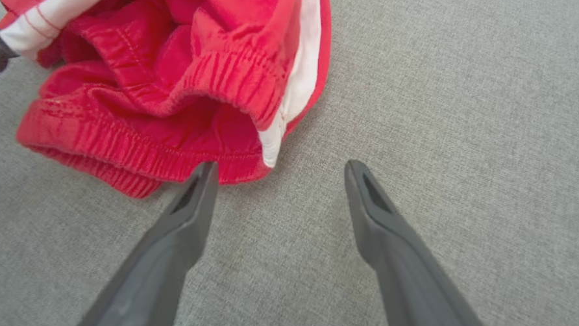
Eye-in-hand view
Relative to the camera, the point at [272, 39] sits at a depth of 0.092 metres.
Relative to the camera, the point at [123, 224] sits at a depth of 0.141 metres.
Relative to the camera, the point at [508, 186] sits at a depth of 0.142 metres.
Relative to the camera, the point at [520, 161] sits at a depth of 0.148 metres.
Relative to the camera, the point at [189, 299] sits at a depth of 0.126 metres.
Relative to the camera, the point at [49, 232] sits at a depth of 0.143 metres.
